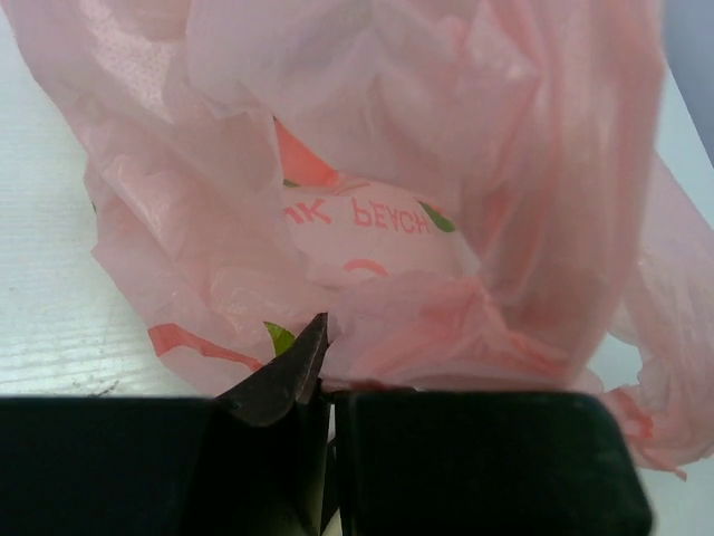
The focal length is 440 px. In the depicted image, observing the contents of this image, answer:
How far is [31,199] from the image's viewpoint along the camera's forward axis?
9.05 inches

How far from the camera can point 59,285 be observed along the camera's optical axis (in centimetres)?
22.3

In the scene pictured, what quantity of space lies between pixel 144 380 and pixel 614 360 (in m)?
0.372

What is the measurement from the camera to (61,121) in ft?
0.813

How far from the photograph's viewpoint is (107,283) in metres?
0.232

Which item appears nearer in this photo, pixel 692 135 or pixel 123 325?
pixel 123 325

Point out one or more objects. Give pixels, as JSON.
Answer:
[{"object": "pink film", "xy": [446, 168]}]

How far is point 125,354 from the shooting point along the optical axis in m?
0.225

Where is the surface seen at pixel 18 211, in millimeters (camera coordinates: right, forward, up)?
(-175, 226, 33)

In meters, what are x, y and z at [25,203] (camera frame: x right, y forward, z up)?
(-0.173, 0.228, 0.038)

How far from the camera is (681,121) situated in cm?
56.9

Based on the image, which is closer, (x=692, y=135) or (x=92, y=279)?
(x=92, y=279)

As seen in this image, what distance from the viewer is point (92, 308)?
225mm

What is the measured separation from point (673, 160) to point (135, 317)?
0.609 meters

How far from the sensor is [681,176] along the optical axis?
20.50 inches

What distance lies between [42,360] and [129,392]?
43 millimetres

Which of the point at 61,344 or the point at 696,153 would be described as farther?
the point at 696,153
